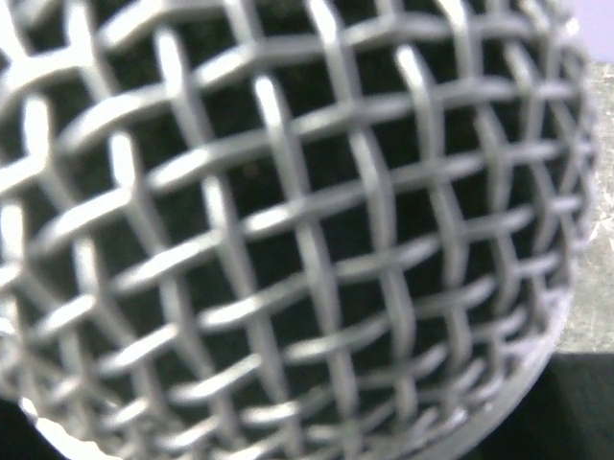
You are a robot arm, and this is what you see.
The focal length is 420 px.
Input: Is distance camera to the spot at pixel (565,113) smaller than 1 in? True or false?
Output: false
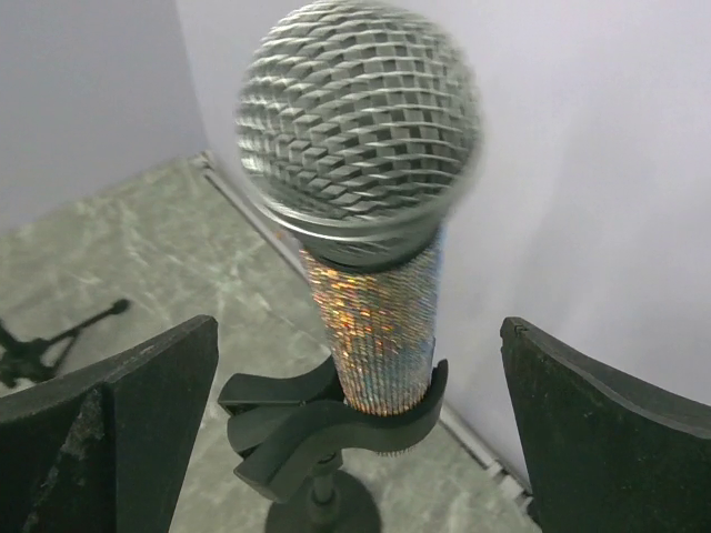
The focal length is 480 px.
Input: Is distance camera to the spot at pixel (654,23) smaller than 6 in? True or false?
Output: false
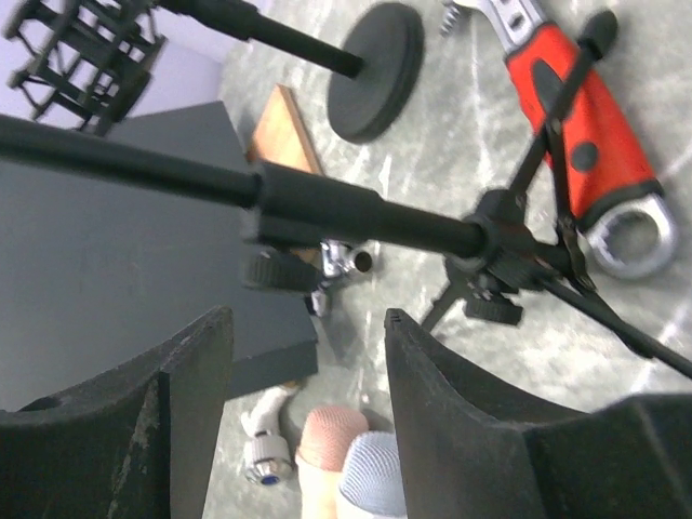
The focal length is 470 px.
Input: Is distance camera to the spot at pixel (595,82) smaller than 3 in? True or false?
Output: false
